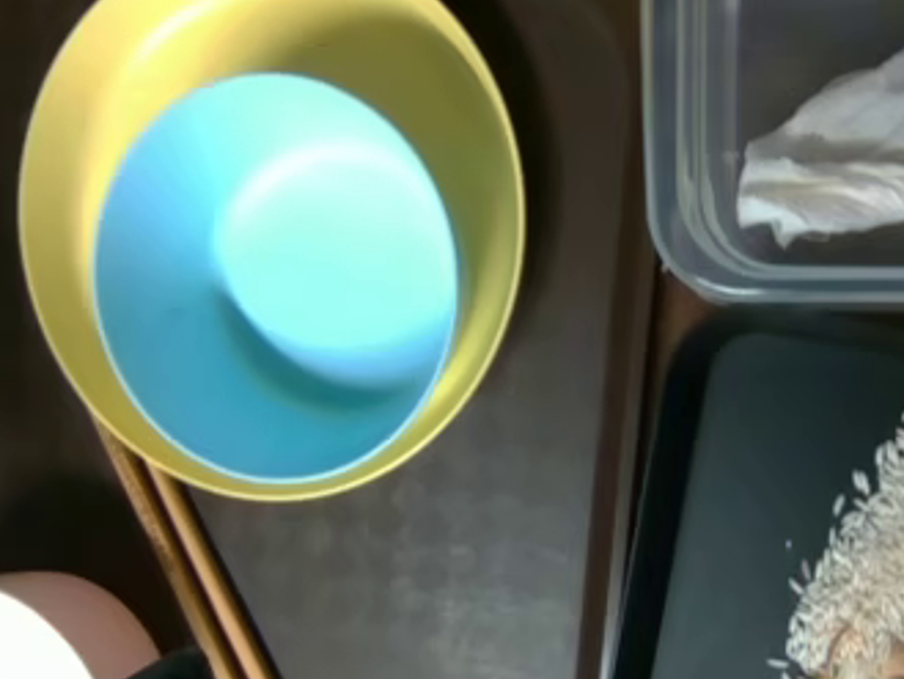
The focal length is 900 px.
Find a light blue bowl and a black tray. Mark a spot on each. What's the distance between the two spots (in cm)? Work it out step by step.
Light blue bowl: at (276, 243), depth ≈ 30.9 cm
Black tray: at (795, 388), depth ≈ 27.9 cm
Difference across the image ≈ 17.9 cm
Depth difference = 30.9 - 27.9 = 3.0 cm
Total distance = √(difference across the image² + depth difference²) = √(17.9² + 3.0²) = 18.1 cm
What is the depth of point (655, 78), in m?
0.18
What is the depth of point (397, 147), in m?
0.29
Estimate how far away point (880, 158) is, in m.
0.25
